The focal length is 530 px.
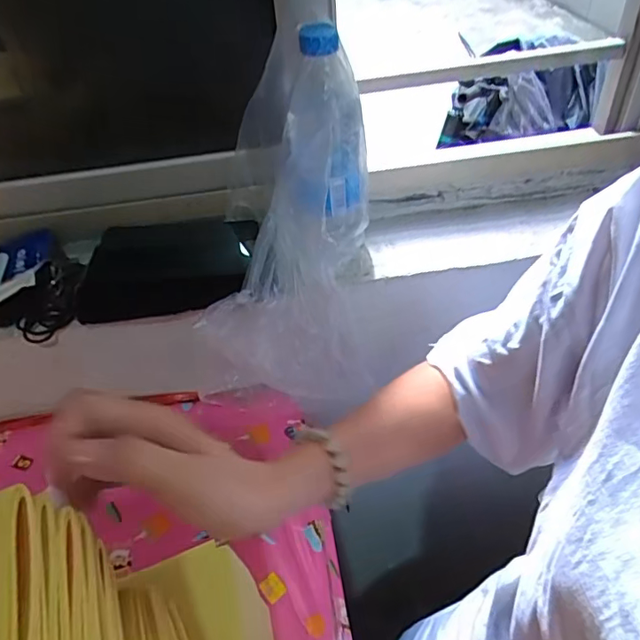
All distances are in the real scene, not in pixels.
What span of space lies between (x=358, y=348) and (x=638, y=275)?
33.1 cm

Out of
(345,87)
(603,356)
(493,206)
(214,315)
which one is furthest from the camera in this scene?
(493,206)

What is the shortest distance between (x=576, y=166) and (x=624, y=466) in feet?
1.430

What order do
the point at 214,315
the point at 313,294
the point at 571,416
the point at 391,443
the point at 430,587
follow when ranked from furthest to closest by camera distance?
the point at 430,587, the point at 313,294, the point at 214,315, the point at 391,443, the point at 571,416

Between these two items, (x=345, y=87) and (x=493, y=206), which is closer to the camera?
(x=345, y=87)

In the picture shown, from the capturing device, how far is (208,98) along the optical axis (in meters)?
0.605

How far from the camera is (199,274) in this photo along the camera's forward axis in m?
0.522

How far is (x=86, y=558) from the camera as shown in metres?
0.236

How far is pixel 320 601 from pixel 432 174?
43.7cm

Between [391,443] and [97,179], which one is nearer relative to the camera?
[391,443]

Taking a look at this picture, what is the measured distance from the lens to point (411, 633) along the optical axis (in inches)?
23.05

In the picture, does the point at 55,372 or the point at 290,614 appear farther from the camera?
the point at 55,372

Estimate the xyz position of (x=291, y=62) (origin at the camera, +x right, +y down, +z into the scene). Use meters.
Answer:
(-0.025, -0.226, 0.461)

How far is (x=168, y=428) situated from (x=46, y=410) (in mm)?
421

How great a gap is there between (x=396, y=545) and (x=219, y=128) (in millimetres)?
774

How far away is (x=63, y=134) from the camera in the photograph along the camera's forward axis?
68.4cm

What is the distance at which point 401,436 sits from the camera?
14.77 inches

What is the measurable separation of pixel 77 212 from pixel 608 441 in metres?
0.539

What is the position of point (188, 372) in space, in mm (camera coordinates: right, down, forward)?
(-148, 59, 593)

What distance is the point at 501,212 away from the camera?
23.26 inches

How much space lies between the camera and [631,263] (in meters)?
0.253

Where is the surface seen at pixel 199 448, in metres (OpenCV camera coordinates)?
(-0.063, 0.067, 0.276)

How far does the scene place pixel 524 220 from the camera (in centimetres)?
57.7
